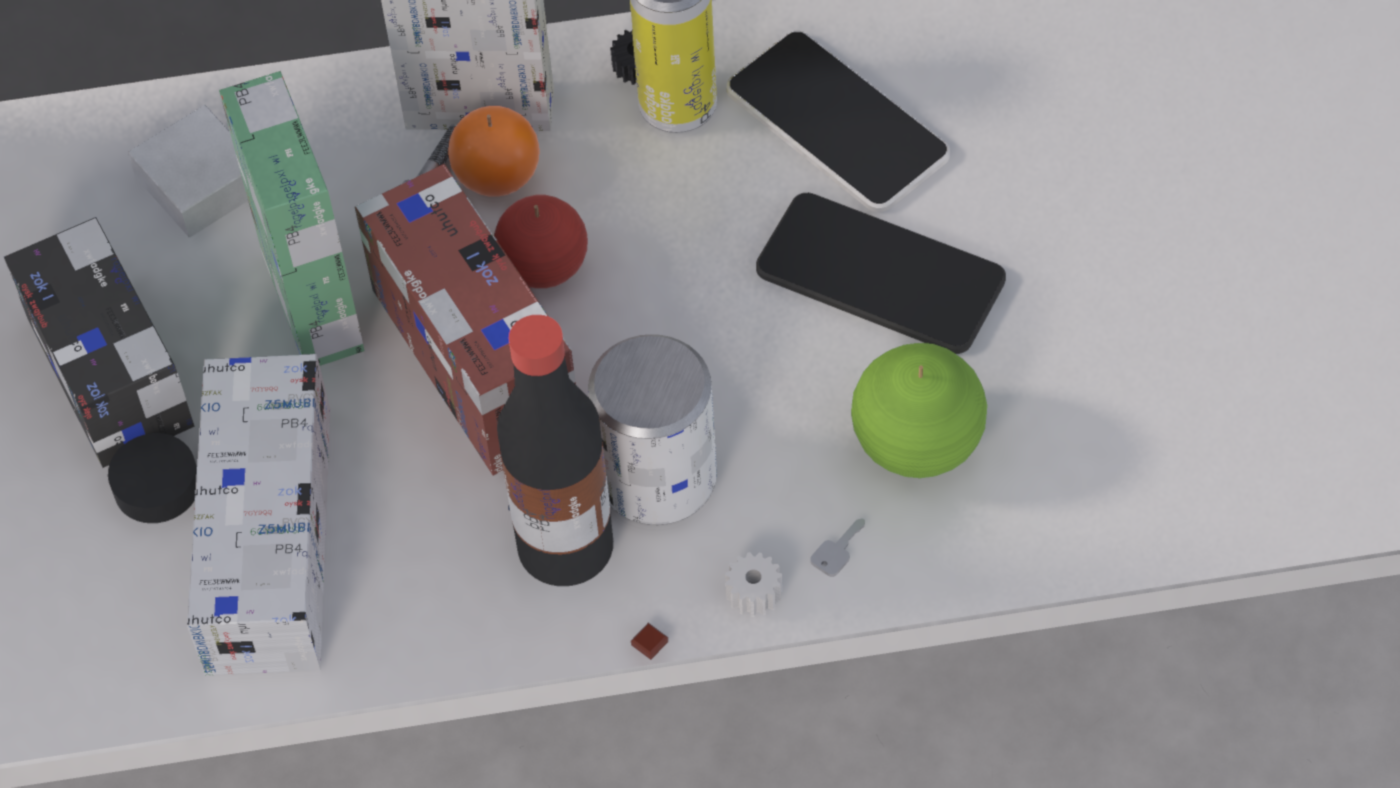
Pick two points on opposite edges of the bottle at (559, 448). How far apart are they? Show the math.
Physical span ≈ 5.8 cm
Opposite edges: (501, 456), (601, 444)
Span in pixels = √((601 − 501)² + (456 − 444)²) = 101 px
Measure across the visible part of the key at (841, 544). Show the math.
Physical span ≈ 4.2 cm
Opposite edges: (820, 569), (863, 520)
Span in pixels = √((863 − 820)² + (569 − 520)²) = 65 px
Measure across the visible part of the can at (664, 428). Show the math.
Physical span ≈ 6.9 cm
Opposite edges: (601, 433), (713, 425)
Span in pixels = √((713 − 601)² + (433 − 425)²) = 112 px
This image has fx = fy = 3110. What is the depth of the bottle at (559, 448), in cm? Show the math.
Distance from the camera = focal length × physical span / span in pixels = 3110 × 5.8 / 101 = 178.6 cm
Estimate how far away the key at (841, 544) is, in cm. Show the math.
Distance from the camera = focal length × physical span / span in pixels = 3110 × 4.2 / 65 = 201.0 cm
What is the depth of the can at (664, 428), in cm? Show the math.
Distance from the camera = focal length × physical span / span in pixels = 3110 × 6.9 / 112 = 191.6 cm
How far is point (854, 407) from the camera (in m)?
1.91
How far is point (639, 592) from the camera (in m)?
1.91
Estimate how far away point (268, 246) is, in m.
1.95
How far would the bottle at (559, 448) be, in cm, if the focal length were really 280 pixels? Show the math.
Distance from the camera = focal length × physical span / span in pixels = 280 × 5.8 / 101 = 16.1 cm
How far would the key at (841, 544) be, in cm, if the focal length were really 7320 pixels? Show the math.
Distance from the camera = focal length × physical span / span in pixels = 7320 × 4.2 / 65 = 473.0 cm
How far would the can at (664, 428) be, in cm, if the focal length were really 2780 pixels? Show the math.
Distance from the camera = focal length × physical span / span in pixels = 2780 × 6.9 / 112 = 171.3 cm
